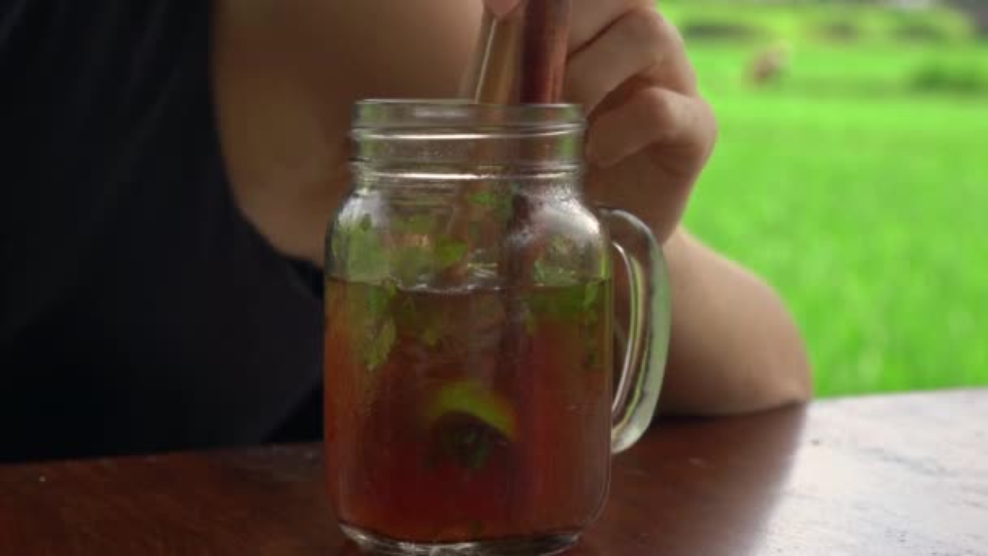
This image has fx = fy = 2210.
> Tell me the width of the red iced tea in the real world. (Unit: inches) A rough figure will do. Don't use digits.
Three inches.
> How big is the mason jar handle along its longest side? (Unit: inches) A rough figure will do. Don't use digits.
Three inches.
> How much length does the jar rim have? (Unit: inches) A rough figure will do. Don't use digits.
Three inches.
